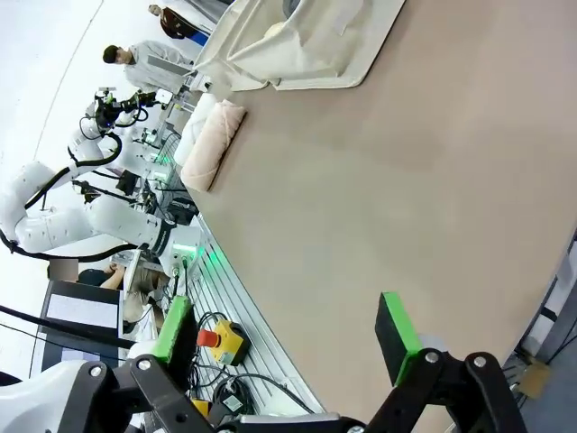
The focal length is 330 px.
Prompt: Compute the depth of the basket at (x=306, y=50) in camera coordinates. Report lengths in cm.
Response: 35.7 cm.

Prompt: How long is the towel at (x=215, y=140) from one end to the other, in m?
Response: 0.216 m.

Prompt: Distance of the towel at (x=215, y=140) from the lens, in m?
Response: 0.699 m.

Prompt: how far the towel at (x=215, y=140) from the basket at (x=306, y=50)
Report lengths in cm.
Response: 39.1 cm.

